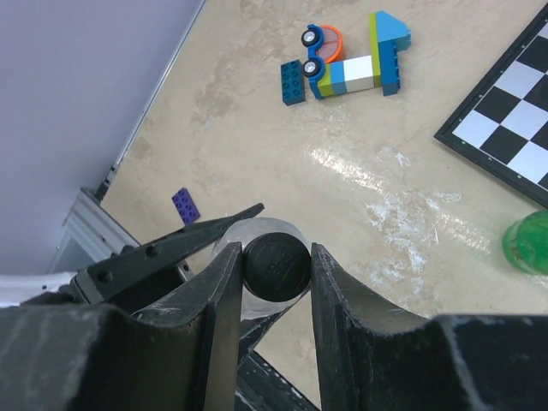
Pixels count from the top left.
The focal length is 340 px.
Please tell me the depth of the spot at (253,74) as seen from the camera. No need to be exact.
576 mm.
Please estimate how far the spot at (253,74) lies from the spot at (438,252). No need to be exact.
407 mm.
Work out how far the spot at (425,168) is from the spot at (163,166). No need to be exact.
457 mm.
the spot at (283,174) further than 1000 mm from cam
Nope.
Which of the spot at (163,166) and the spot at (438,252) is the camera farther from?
The spot at (163,166).
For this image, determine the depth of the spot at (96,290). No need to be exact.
189 mm.
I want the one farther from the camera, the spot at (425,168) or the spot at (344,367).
The spot at (425,168).
